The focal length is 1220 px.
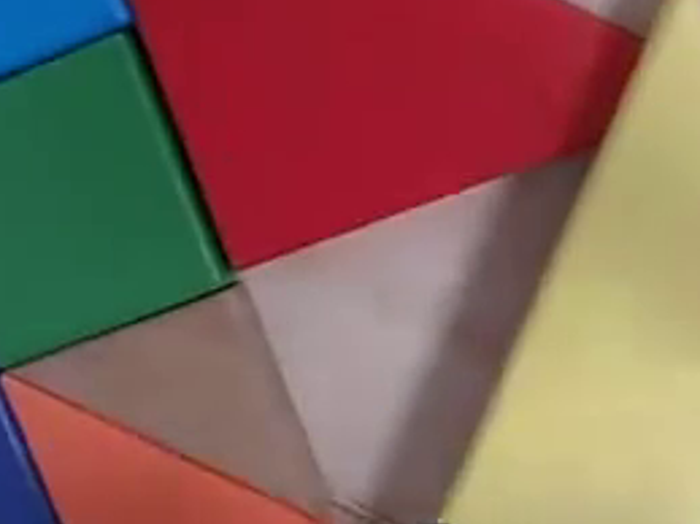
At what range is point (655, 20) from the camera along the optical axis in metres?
0.148

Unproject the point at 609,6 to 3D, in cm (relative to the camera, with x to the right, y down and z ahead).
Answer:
(3.2, -3.1, 14.9)

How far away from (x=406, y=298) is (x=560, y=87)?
0.037 meters

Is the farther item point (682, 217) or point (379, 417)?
point (379, 417)

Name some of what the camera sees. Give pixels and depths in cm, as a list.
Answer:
- green square (60, 203): 17.0 cm
- large red triangle (312, 20): 15.9 cm
- yellow triangle (652, 352): 15.5 cm

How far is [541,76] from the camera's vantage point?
15.3 centimetres

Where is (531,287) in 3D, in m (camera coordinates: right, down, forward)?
(0.024, 0.003, 0.164)

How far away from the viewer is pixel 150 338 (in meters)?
0.175

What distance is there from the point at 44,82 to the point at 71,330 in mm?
33

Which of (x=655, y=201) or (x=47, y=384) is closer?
(x=655, y=201)

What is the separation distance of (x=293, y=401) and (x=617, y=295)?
0.051 metres

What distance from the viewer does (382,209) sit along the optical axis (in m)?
0.162

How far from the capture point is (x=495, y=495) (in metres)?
0.164

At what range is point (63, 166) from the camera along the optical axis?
169mm

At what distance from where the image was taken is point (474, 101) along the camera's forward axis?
15.6 cm

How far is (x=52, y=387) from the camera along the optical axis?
0.177 m

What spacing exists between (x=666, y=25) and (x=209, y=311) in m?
0.073

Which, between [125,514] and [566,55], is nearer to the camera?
[566,55]
